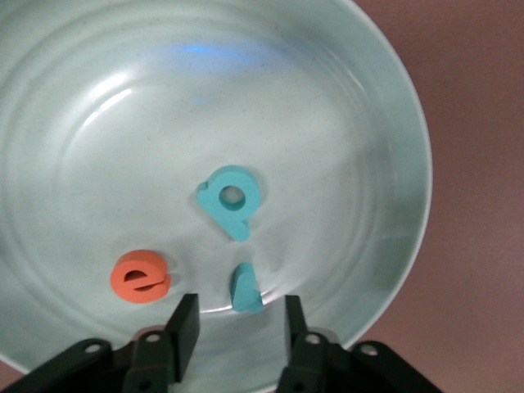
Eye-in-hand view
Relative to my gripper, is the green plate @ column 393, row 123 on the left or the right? Right.
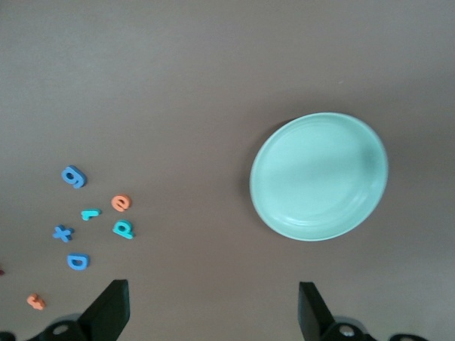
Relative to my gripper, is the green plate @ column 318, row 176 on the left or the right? Right.
